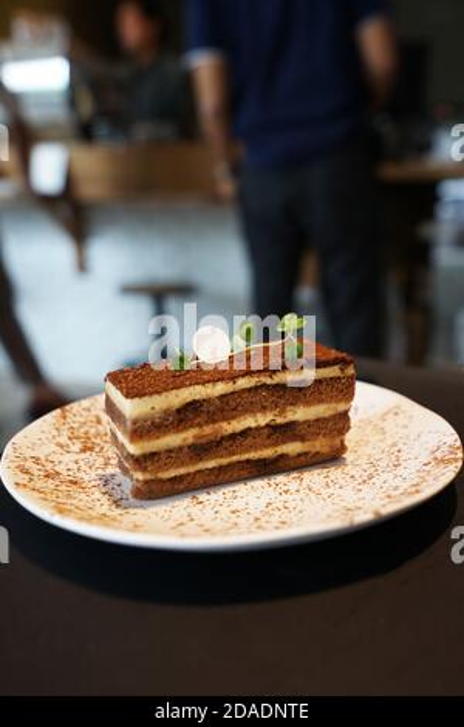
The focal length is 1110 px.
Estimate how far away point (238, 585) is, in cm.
41.7
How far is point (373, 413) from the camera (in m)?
0.557
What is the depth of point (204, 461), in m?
0.502
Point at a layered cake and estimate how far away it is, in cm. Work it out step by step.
Position in the image: (226, 419)
Edge pixels: (112, 435), (350, 401)
Span in the image = sqrt((350 - 112)^2 + (435 - 401)^2) = 240 px
Actual span: about 11.0 cm
Depth = focal length * actual span / span in the image = 1110 * 11.0 / 240 = 50.9 cm
